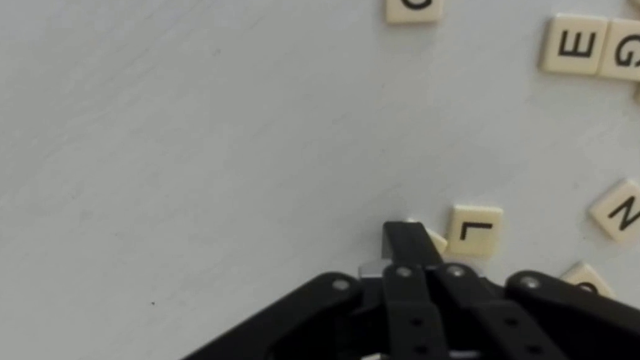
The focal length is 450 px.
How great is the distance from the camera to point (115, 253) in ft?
0.583

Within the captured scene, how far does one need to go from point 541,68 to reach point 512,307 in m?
0.093

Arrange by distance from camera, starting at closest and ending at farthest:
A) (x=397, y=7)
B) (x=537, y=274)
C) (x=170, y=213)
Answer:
(x=537, y=274) < (x=397, y=7) < (x=170, y=213)

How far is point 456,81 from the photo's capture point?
16.0 centimetres

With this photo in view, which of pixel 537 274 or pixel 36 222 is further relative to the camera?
pixel 36 222

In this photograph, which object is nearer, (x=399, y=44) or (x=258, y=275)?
(x=399, y=44)

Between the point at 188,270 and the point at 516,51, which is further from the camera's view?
the point at 188,270

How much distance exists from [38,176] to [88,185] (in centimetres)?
1.8

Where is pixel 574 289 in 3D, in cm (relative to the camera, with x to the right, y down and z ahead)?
(6.6, 2.9, 11.7)

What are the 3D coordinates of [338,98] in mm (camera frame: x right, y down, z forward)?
(7, -29, 162)

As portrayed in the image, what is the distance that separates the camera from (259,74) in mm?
160

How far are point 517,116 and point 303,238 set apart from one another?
9.0 cm

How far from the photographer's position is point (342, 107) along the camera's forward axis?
16.3cm

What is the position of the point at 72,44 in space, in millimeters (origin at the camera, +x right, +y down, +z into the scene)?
(-85, -46, 158)

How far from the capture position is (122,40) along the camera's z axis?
15.8 cm

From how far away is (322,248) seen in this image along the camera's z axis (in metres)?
0.176

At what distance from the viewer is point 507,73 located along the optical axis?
0.521ft

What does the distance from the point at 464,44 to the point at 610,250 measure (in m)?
0.100

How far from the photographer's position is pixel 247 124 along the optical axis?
164mm

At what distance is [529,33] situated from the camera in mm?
156

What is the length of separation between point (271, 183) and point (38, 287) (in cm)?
10.4

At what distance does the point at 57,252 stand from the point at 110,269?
21mm

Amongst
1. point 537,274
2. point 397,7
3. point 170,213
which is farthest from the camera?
point 170,213
